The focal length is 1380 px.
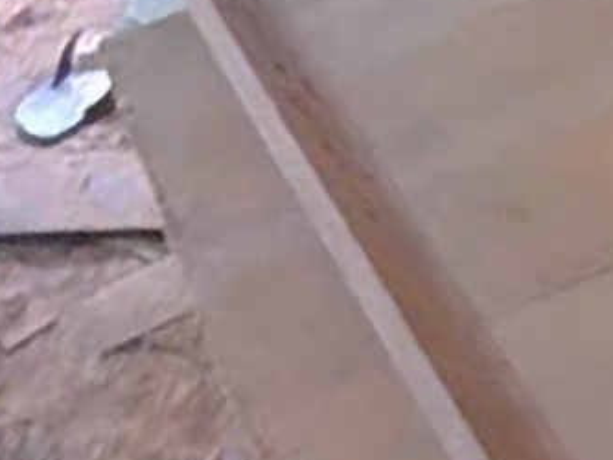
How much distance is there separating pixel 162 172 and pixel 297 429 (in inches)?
7.38

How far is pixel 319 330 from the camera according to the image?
74.6cm

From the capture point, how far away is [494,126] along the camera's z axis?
2.788ft

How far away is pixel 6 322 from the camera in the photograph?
1700 mm

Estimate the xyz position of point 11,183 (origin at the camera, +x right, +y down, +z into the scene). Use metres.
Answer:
(-0.377, -0.061, 1.802)

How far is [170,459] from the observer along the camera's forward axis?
1.578 m

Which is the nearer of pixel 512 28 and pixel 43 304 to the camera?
pixel 512 28

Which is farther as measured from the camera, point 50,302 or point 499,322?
point 50,302

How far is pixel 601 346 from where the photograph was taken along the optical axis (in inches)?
28.63

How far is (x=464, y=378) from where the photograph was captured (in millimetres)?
699

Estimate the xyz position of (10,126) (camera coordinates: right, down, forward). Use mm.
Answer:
(-399, -141, 1891)

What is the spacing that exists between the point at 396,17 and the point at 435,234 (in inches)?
7.95

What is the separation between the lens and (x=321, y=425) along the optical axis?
2.348ft

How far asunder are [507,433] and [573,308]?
9.0 cm

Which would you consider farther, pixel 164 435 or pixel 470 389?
pixel 164 435

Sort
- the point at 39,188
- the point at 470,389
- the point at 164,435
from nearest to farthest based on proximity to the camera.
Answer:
the point at 470,389 → the point at 164,435 → the point at 39,188

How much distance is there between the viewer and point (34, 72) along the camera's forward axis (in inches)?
78.13

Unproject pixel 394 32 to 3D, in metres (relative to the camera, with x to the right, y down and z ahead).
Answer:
(0.057, -0.128, 0.892)

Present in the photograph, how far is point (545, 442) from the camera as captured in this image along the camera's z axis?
69.0 centimetres

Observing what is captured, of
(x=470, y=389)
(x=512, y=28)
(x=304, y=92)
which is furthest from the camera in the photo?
(x=512, y=28)

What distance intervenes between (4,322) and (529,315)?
1083mm

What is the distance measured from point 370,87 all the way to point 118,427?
0.876 m

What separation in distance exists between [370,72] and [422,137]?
62 millimetres
